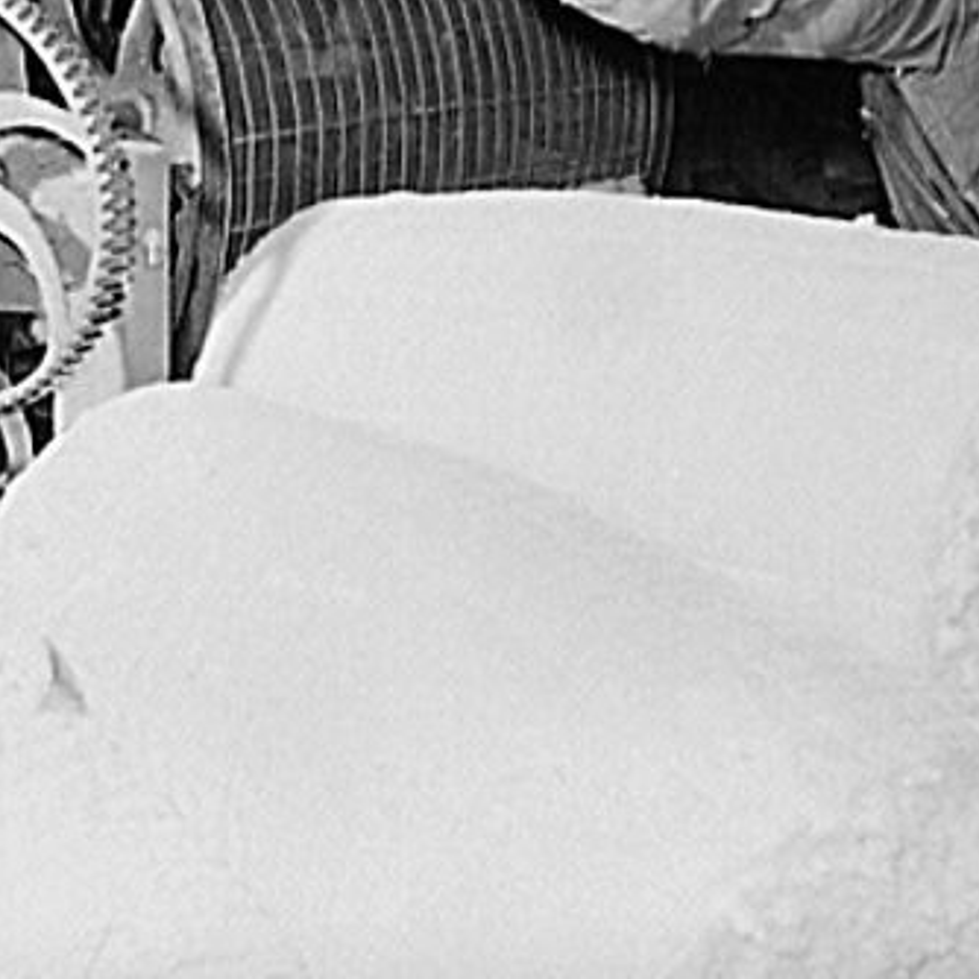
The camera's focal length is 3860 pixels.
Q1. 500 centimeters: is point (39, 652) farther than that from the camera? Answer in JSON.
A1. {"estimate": false}

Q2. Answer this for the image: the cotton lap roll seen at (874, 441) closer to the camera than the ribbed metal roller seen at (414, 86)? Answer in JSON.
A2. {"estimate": true}

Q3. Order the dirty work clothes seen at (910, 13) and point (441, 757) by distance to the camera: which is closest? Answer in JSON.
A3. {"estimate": "point (441, 757)"}

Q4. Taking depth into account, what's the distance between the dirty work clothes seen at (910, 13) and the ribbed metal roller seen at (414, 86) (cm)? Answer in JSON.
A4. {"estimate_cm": 50.1}

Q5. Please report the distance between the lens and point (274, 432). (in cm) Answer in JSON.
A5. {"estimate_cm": 332.8}

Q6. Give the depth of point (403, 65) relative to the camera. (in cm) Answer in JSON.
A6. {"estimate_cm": 384.6}

